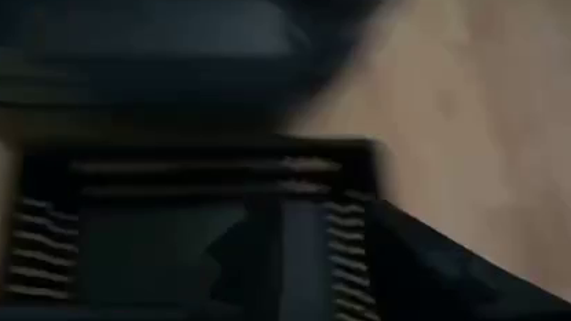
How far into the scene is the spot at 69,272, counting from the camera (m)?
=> approx. 0.350 metres
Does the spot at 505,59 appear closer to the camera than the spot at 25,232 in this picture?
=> no
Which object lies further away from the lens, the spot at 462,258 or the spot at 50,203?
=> the spot at 50,203
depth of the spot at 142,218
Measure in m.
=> approx. 0.375 metres
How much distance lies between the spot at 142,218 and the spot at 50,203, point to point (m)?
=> approx. 0.072 metres
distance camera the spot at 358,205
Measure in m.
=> approx. 0.403 metres
